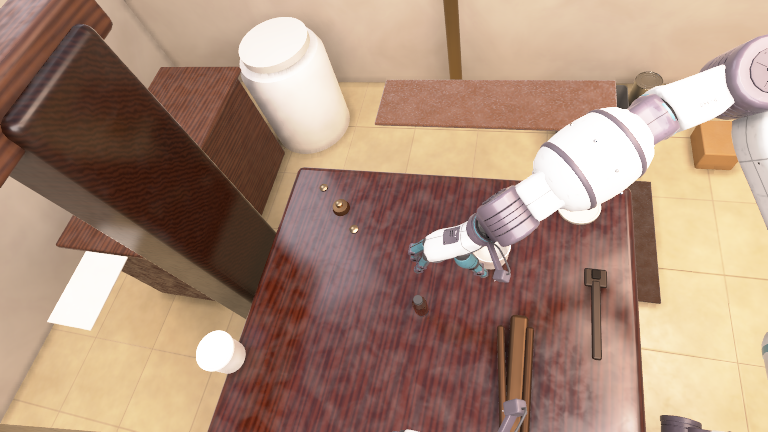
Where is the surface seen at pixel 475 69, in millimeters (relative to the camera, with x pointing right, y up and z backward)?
(527, 843, -2523)

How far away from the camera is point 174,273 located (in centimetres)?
138.4

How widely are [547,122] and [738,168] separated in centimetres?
127.1

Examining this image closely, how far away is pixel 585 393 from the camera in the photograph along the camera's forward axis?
3.329 ft

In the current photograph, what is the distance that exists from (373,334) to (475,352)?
0.887 feet

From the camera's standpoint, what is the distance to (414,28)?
236.0 centimetres

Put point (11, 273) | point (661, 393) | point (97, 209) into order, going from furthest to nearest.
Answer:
point (11, 273), point (661, 393), point (97, 209)

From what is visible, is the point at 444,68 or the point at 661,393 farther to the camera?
the point at 444,68

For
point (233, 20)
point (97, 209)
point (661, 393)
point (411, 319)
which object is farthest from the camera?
point (233, 20)

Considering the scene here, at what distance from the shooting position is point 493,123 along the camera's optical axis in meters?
1.47

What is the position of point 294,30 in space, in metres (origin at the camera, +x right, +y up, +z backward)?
(-0.446, 0.924, -2.183)

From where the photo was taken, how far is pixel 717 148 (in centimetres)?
197.8

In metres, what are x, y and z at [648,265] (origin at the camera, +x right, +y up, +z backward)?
(1.136, -0.213, -1.882)

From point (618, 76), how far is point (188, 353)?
2642 mm

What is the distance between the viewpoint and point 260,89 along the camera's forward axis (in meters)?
2.18

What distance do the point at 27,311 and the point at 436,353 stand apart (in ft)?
7.33

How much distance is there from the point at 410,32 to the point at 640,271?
64.73 inches

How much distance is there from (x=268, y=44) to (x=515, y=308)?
1755mm

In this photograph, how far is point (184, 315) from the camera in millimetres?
2231

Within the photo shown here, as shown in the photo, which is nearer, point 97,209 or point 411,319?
point 97,209

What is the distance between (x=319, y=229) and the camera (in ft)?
4.51

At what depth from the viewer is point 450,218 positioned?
130.3 cm
